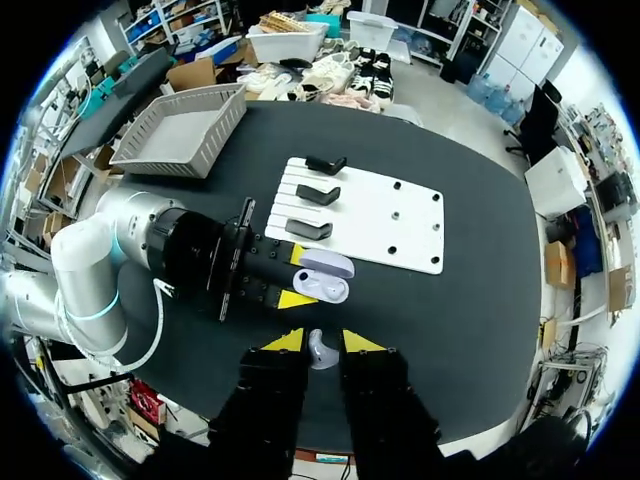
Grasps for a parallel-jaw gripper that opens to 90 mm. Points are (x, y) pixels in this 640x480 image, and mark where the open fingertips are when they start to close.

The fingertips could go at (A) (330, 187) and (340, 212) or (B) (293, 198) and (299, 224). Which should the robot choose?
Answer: A

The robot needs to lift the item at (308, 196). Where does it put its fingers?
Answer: [[315, 210], [319, 187]]

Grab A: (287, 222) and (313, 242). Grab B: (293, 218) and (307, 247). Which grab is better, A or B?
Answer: B

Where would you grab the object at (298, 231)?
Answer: [[312, 222], [312, 245]]

